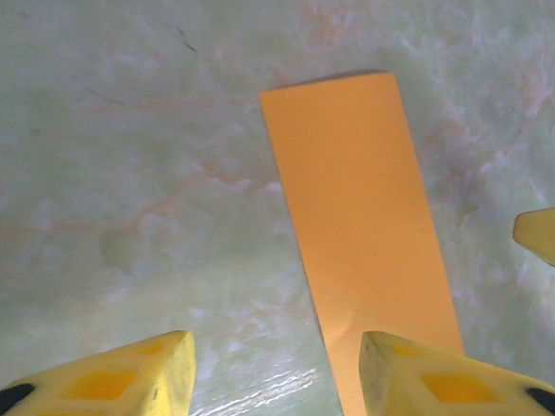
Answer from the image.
| closest between the surface at (80, 91) and the surface at (374, 73) | surface at (80, 91) |
| closer: the surface at (170, 388) or the surface at (236, 261) | surface at (170, 388) |
| sensor-to-surface at (465, 321) distance (inches) | 10.0 |
| the surface at (453, 5) depth from viewpoint (inches) | 11.1 |
| the surface at (332, 259) depth value (inches) | 8.1 |
